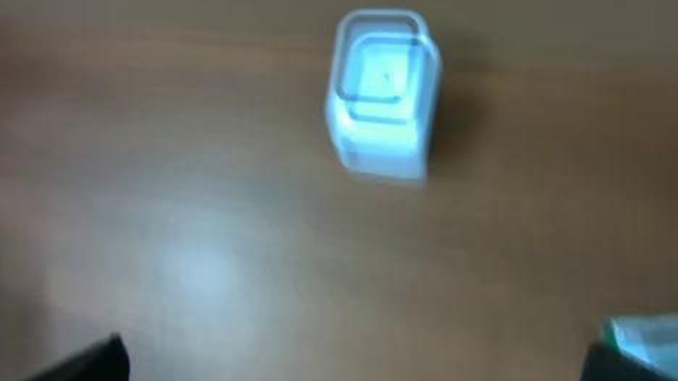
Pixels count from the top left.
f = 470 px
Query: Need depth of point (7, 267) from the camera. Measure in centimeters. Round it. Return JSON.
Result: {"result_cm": 55}
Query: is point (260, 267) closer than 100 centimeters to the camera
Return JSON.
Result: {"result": true}
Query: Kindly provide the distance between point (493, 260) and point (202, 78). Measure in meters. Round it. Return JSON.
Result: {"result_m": 0.43}
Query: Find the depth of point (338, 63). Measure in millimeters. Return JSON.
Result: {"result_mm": 465}
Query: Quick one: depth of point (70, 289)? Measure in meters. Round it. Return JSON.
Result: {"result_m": 0.51}
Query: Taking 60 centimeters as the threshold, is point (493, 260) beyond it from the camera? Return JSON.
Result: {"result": false}
